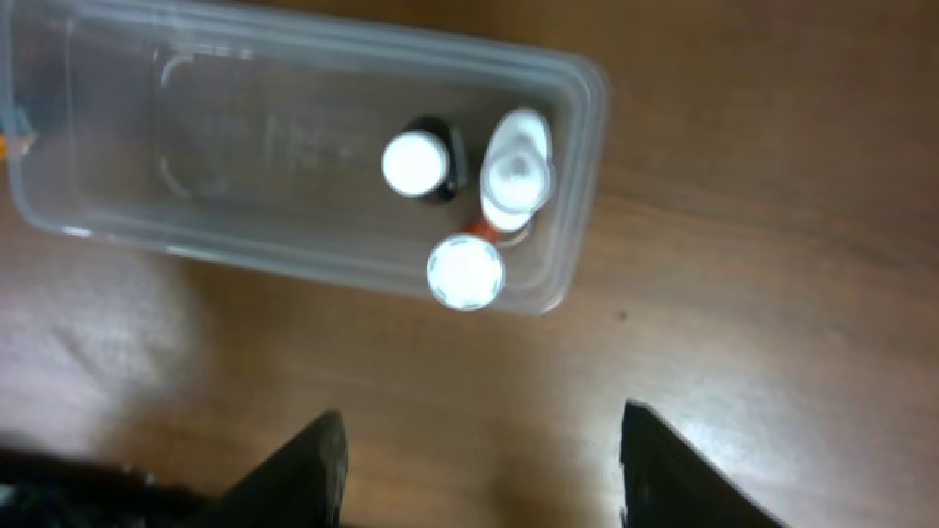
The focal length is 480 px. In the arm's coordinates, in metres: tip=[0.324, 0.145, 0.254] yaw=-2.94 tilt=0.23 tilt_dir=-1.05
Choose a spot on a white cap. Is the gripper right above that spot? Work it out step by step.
White cap: pixel (464, 263)
Going straight down, the gripper lands at: (487, 283)
Gap right in the picture ≈ -0.011 m
Gap up in the picture ≈ 0.008 m
Picture right, in the arm's axes = (cos(yaw), sin(yaw)) = (cos(-2.94), sin(-2.94)) = (-0.980, -0.200)
Picture up, in the arm's axes = (-sin(yaw), cos(yaw)) = (0.200, -0.980)
Move = gap right × picture right + gap up × picture up = -0.011 × (-0.980, -0.200) + 0.008 × (0.200, -0.980) = (0.012, -0.006) m
New position = tip + move = (0.324, 0.145) + (0.012, -0.006) = (0.336, 0.139) m
Length of the move = √(0.012² + (-0.006)²) = 0.013 m
Lined up (within 0.02 m)? 0.013 < 0.02, so yes
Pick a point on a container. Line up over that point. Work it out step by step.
Container: pixel (220, 112)
Going straight down, the gripper lands at: (487, 283)
Gap right in the picture ≈ -0.202 m
Gap up in the picture ≈ 0.090 m
Picture right, in the arm's axes = (cos(yaw), sin(yaw)) = (cos(-2.94), sin(-2.94)) = (-0.980, -0.200)
Picture up, in the arm's axes = (-sin(yaw), cos(yaw)) = (0.200, -0.980)
Move = gap right × picture right + gap up × picture up = -0.202 × (-0.980, -0.200) + 0.090 × (0.200, -0.980) = (0.216, -0.048) m
New position = tip + move = (0.324, 0.145) + (0.216, -0.048) = (0.540, 0.097) m
Length of the move = √(0.216² + (-0.048)²) = 0.221 m
Lined up already (within 0.02 m)? 0.221 ≥ 0.02, so no
